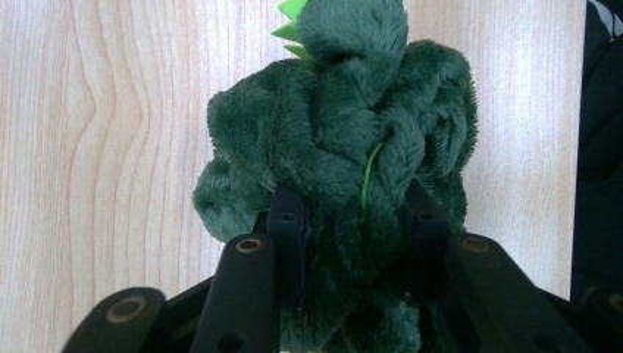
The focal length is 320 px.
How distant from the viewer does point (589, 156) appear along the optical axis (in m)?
0.213

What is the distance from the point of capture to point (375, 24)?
7.1 centimetres

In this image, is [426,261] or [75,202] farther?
[75,202]

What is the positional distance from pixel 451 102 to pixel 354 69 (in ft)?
0.114

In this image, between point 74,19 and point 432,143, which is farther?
point 74,19

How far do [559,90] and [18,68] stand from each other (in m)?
0.277

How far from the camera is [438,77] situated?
0.085 meters

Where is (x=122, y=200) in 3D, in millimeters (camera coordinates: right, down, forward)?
(-98, 12, 165)

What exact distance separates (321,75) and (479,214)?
0.127 meters

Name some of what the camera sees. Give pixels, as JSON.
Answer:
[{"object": "plush toy", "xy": [338, 140]}]

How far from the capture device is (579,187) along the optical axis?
204 mm

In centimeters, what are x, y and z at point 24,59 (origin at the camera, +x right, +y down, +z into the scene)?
(-14.8, -6.0, 16.3)

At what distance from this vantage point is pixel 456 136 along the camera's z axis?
94mm

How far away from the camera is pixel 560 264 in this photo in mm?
163

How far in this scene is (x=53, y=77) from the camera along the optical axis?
164mm

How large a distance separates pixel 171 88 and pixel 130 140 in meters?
0.034

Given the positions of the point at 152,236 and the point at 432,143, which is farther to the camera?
the point at 152,236

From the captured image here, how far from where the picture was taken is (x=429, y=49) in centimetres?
8.6
